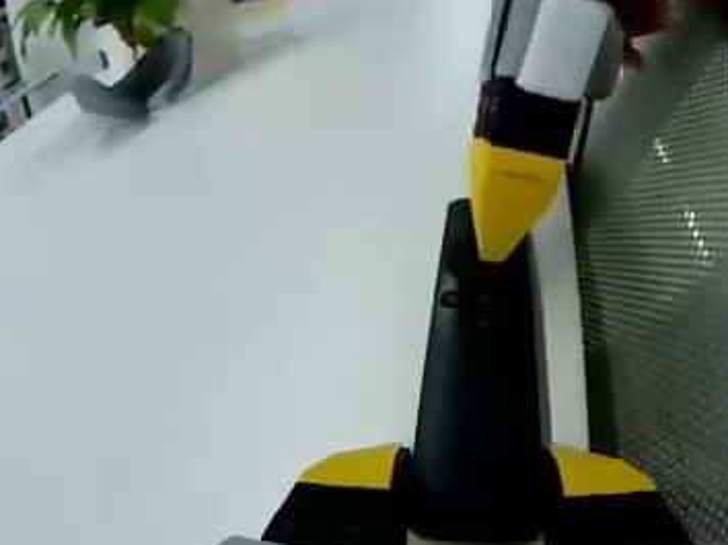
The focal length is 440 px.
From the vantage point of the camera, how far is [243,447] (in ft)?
0.473

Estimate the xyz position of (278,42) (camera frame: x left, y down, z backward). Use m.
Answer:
(0.152, -0.347, -0.605)

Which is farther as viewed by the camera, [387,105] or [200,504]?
[387,105]

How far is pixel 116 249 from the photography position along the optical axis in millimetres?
254

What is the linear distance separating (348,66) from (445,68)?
0.113 meters

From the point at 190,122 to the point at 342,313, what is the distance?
0.319 metres

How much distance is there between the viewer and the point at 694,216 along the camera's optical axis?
0.137 m

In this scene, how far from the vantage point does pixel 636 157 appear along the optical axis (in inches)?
6.85

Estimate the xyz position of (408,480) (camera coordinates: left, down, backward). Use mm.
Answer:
(-8, 53, -101)

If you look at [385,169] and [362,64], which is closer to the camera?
[385,169]

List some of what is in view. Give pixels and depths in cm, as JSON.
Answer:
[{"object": "black remote", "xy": [476, 381], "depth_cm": 11.8}, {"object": "white desk", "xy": [171, 319], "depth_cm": 19.8}]

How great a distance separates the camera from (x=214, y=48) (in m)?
0.519

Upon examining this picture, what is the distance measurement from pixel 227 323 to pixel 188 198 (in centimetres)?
13.0

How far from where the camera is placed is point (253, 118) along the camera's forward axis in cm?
36.6

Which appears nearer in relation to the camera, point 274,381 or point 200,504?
point 200,504

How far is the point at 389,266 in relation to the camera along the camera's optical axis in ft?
0.645

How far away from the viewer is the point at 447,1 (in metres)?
0.710

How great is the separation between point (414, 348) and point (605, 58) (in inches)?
4.78
